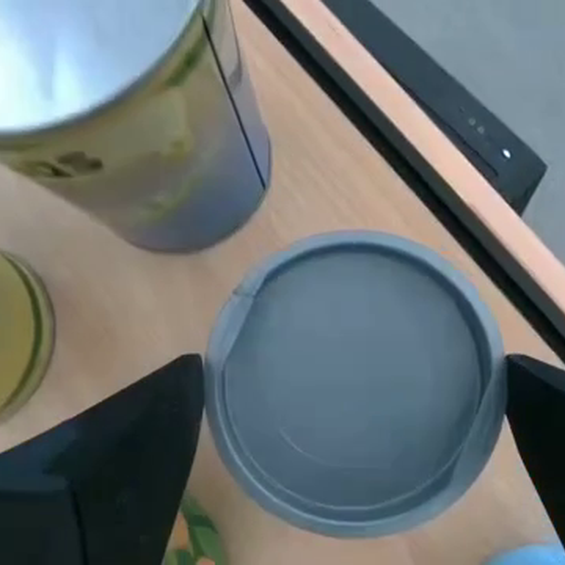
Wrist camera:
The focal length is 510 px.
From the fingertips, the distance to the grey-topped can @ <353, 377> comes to 0.1 in.
